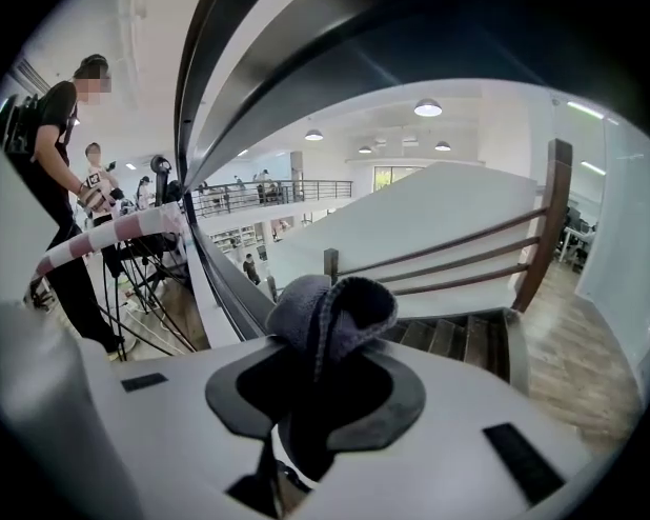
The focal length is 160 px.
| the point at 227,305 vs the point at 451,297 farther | point at 451,297 |
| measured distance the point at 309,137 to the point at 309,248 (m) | 3.558 |
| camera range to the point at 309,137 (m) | 3.827 |
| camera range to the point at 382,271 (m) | 1.664 |
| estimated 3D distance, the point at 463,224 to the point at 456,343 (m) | 0.988 |
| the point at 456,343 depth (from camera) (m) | 1.044 |
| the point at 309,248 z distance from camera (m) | 2.486 |
